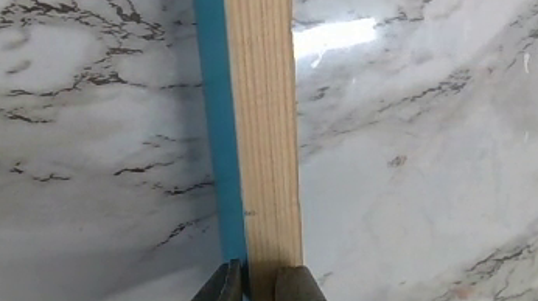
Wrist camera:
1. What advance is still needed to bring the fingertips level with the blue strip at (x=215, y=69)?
~2.4 cm
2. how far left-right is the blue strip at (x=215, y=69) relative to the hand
left: 0.9 cm
